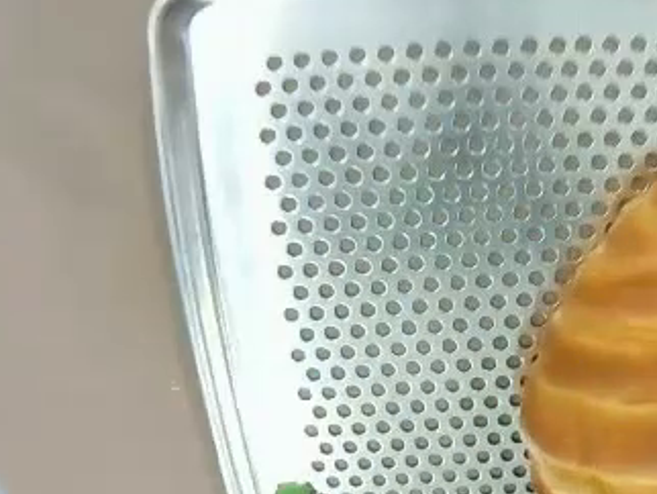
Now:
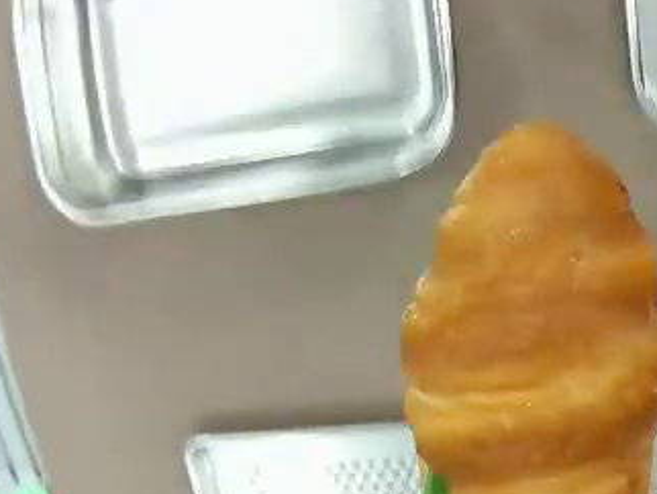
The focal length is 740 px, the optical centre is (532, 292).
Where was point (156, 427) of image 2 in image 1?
[101, 3]
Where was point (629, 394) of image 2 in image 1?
moved
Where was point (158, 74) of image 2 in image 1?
out of view
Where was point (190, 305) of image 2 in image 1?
out of view
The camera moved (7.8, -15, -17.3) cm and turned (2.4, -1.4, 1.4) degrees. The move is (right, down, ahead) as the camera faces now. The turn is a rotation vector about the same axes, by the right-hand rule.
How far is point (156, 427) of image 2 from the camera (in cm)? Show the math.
In image 1: (101, 3)
Lens distortion: too large to triangulate
Estimated depth ≈ 36.4 cm
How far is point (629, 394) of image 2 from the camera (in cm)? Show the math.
In image 1: it moved, so can't triangulate
Estimated depth ≈ 11.6 cm
